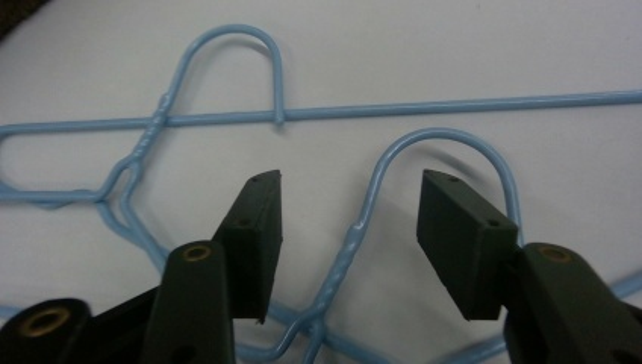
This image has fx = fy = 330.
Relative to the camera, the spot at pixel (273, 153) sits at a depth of 14 centimetres.
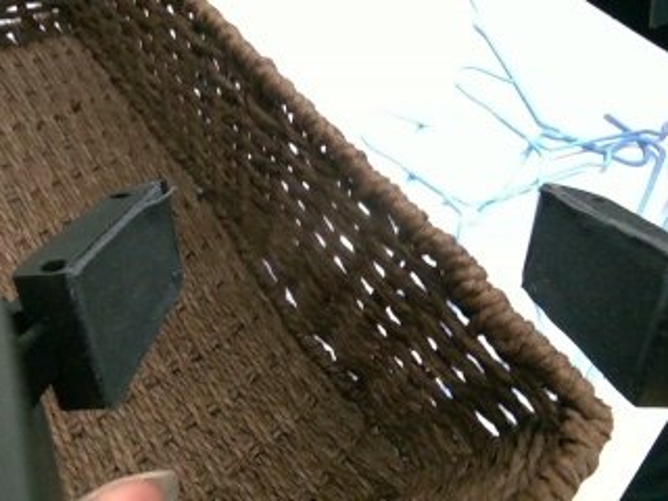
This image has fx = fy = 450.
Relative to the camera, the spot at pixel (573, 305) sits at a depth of 9 centimetres.
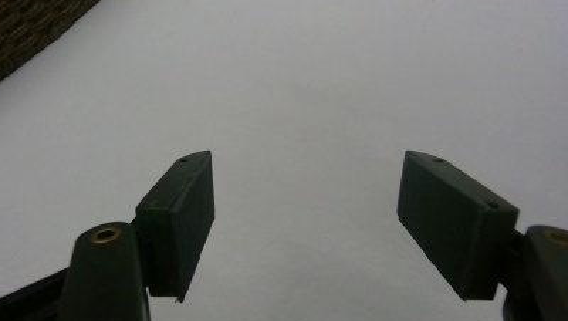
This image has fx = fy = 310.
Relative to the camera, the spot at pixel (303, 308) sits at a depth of 16 centimetres.
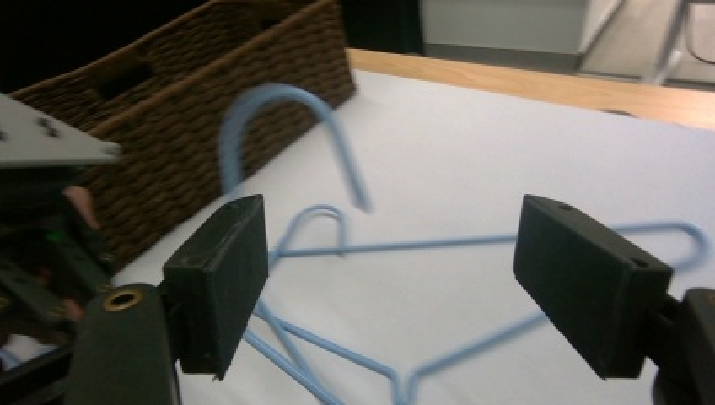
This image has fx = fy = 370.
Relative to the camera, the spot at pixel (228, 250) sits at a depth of 7 centimetres.
